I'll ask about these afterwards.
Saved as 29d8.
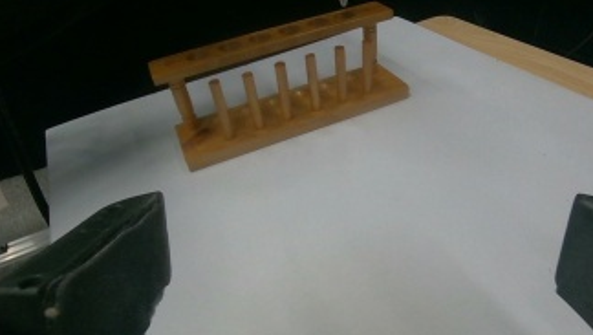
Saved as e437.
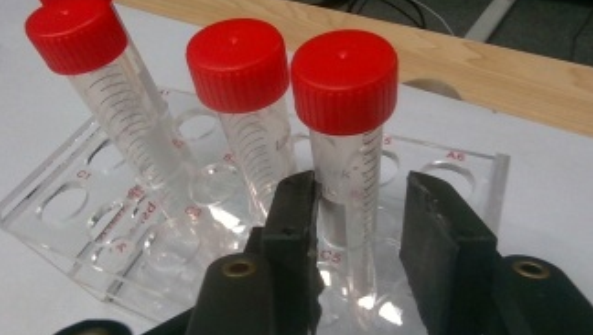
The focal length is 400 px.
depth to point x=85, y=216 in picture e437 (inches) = 5.4
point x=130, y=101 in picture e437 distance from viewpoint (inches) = 4.6
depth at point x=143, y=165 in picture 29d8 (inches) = 15.6
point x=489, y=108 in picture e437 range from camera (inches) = 10.4
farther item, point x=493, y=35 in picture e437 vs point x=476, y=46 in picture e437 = point x=493, y=35 in picture e437
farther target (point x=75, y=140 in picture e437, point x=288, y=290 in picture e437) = point x=75, y=140 in picture e437
